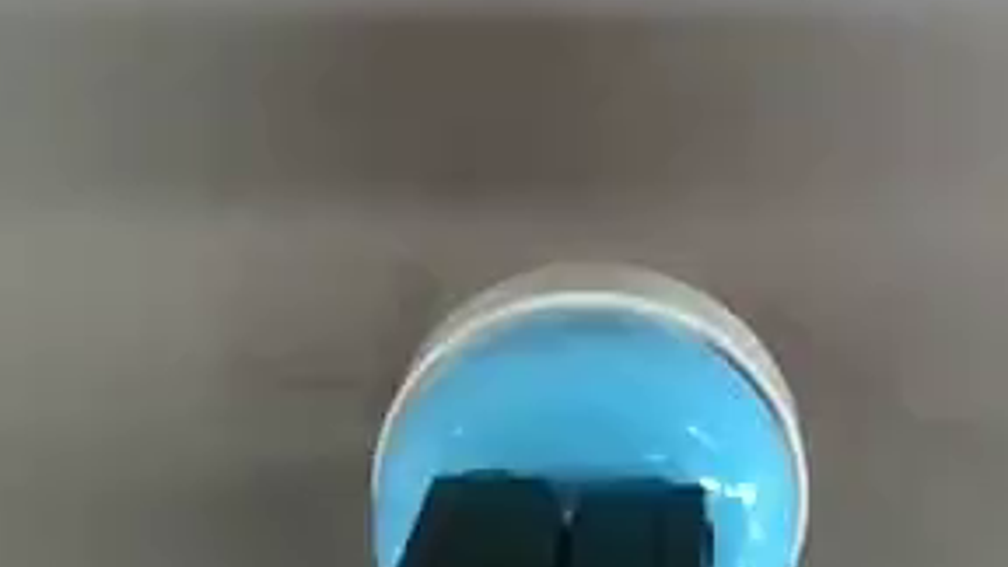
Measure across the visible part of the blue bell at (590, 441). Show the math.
Real size: about 5.8 cm
Endpoints: (395, 403), (807, 483)
Size in pixels = sqrt((807 - 395)^2 + (483 - 403)^2) = 420 px
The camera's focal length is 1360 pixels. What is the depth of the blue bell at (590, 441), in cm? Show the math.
Distance from the camera = focal length * real size / size in pixels = 1360 * 5.8 / 420 = 18.8 cm
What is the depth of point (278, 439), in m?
0.202
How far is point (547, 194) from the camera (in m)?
0.195
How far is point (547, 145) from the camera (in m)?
0.193
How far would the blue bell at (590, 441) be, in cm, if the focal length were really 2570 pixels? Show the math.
Distance from the camera = focal length * real size / size in pixels = 2570 * 5.8 / 420 = 35.5 cm
